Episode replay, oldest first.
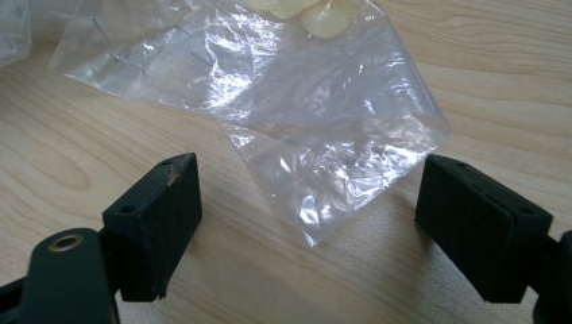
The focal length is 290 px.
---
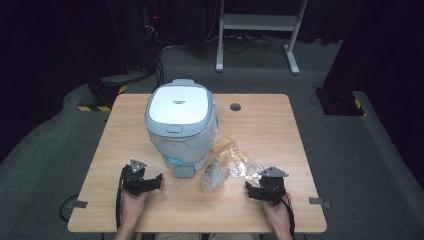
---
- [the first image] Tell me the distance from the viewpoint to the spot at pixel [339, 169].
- 0.110 m.
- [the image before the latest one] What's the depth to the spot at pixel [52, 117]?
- 0.121 m.
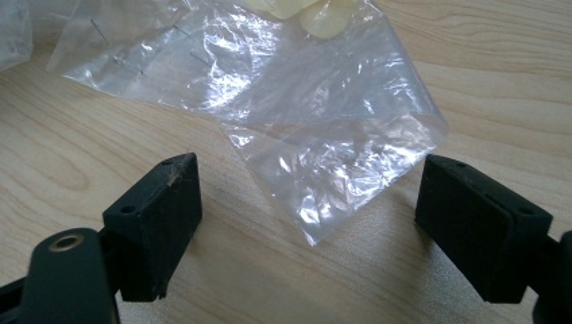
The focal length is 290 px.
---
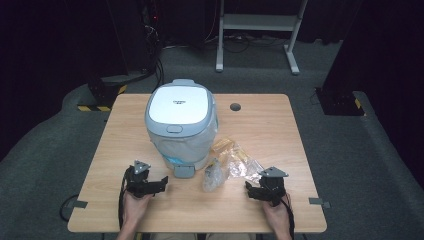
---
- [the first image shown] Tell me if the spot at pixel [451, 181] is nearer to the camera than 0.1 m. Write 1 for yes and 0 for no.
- 1
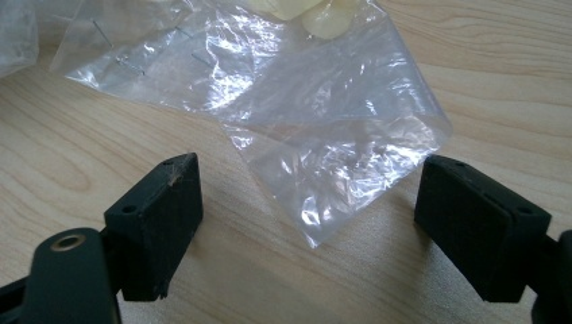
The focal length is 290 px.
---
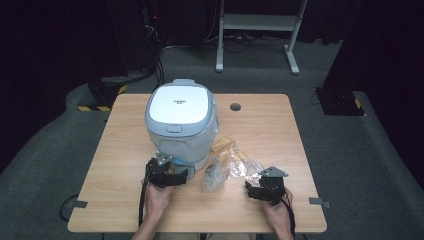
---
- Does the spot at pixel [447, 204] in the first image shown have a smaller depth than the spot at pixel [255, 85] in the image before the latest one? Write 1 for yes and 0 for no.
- 1
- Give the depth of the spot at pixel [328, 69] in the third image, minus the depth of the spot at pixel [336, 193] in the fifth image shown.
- 0.028 m.
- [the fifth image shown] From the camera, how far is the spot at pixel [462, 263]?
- 0.072 m.
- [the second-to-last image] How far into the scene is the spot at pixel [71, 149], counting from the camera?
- 0.115 m.
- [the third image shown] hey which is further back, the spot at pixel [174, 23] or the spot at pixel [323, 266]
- The spot at pixel [174, 23].
